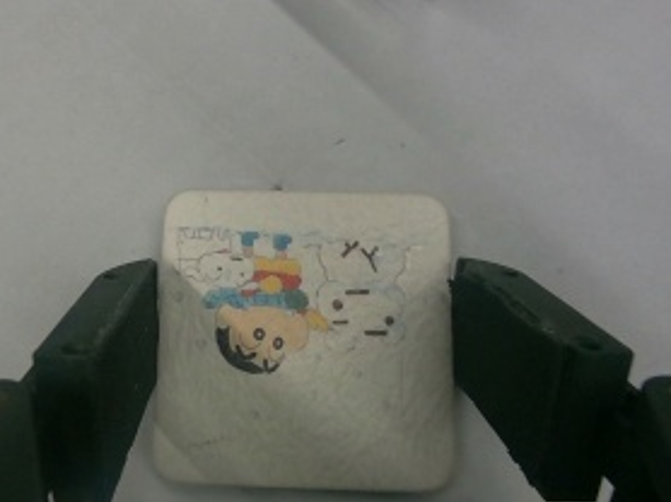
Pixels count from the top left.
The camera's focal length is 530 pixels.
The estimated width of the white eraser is 5.1 cm.
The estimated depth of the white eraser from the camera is 9.0 cm.
